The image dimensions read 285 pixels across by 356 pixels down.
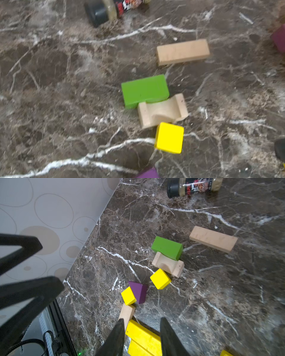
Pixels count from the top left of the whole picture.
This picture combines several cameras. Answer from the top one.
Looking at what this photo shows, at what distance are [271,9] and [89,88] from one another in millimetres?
316

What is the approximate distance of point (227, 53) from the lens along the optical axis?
33.0 cm

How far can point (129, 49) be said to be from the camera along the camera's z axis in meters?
0.32

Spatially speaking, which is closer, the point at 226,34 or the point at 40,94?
the point at 40,94

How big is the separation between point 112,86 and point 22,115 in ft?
0.46

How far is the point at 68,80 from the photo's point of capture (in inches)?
11.80

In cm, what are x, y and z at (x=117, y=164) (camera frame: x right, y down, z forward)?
(-3.6, 9.5, 27.2)

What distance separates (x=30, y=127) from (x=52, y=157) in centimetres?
5.3

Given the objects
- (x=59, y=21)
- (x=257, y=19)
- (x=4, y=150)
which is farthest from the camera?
(x=257, y=19)

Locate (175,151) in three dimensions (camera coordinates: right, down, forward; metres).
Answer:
(0.038, 0.070, 0.254)

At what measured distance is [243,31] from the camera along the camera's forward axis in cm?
34.3

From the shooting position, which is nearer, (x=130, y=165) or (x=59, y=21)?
(x=130, y=165)

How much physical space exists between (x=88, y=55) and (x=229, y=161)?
0.804 feet

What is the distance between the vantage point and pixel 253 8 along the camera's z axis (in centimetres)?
35.6

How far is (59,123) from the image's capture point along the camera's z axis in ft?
0.92

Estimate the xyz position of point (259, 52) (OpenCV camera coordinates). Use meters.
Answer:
(0.175, -0.053, 0.334)

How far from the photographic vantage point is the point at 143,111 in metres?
0.27

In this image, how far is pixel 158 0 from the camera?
0.35m

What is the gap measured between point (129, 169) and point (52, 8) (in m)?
0.28

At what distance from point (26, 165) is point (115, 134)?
0.13m

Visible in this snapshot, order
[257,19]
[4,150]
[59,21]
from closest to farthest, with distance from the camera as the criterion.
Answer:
1. [4,150]
2. [59,21]
3. [257,19]

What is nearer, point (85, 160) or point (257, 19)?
point (85, 160)

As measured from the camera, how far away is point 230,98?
31.0 centimetres
